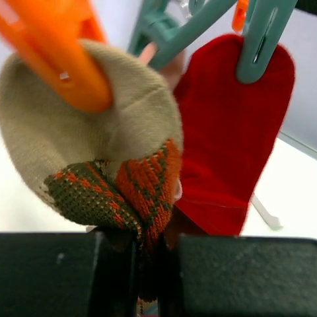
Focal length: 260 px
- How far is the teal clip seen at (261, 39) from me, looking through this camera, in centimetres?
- approximately 11.8 cm
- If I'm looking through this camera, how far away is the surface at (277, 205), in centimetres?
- approximately 40.5 cm
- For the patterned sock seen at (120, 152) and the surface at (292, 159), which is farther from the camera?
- the surface at (292, 159)
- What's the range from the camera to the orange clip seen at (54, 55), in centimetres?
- approximately 6.4 cm
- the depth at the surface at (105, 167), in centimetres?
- approximately 8.6 cm
